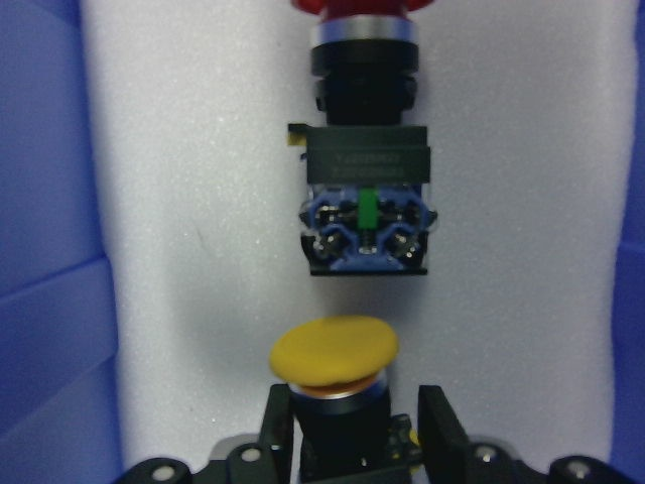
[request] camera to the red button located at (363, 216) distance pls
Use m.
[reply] Around 0.124m.
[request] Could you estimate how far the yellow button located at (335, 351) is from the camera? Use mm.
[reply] The yellow button located at (335, 351) sits about 134mm away.
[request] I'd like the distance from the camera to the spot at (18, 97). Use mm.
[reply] 117mm from the camera.
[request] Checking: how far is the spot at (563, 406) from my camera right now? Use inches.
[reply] The depth is 6.5in.
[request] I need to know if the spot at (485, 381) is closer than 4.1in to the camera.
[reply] No.
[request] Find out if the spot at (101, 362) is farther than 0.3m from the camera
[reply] No.
